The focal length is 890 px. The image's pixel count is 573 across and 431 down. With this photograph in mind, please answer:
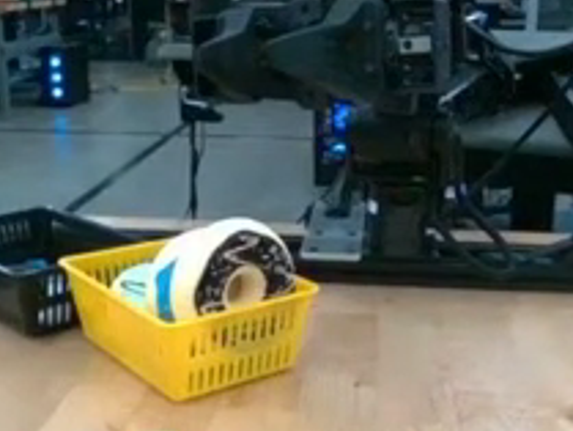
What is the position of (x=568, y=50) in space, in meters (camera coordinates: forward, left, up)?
(1.284, -0.402, 0.231)

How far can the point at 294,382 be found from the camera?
553 mm

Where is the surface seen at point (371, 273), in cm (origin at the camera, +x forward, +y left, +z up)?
(73.5, -7.0, -4.9)

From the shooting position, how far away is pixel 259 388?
0.544 m

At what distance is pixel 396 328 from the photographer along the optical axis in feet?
2.102

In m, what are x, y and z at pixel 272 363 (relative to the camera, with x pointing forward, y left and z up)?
(0.558, 0.009, -0.094)

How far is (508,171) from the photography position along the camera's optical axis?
1.030 meters

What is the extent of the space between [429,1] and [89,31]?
17.648ft

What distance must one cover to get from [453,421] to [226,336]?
0.466 feet

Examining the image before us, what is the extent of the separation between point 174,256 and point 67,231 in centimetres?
23.7

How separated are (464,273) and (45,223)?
0.354 meters

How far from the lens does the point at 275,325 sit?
1.790 ft

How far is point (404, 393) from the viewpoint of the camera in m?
0.540

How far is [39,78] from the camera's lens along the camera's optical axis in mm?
5690

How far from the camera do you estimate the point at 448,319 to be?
0.659 m

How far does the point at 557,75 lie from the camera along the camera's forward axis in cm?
125.0
